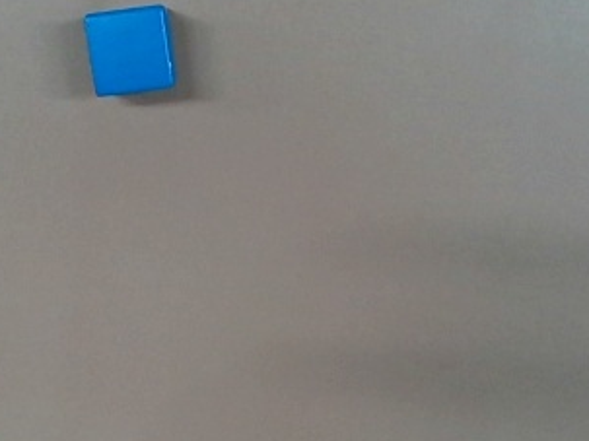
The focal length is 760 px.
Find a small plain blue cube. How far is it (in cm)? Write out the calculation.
Location: (127, 39)
Edges: (125, 8), (137, 92)
Apparent span = sqrt((137 - 125)**2 + (92 - 8)**2) = 85 px
True span ~ 5.0 cm
Distance from the camera = focal length * true span / apparent span = 760 * 5.0 / 85 = 44.7 cm
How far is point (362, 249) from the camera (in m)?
0.547
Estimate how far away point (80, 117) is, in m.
0.519
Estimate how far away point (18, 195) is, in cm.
53.8
